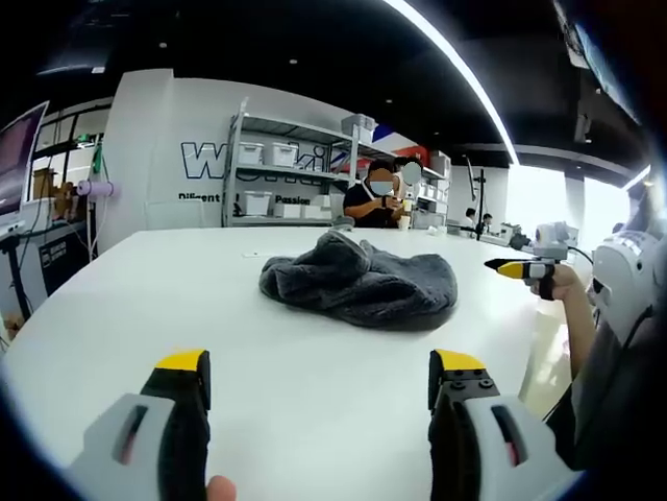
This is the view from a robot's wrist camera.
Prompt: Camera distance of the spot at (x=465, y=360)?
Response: about 0.09 m

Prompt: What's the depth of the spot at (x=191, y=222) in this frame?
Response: about 1.30 m

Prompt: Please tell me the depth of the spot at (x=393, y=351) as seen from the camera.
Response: about 0.21 m

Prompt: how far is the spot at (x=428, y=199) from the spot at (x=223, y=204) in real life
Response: about 3.84 m

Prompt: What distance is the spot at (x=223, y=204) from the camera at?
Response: about 2.49 m

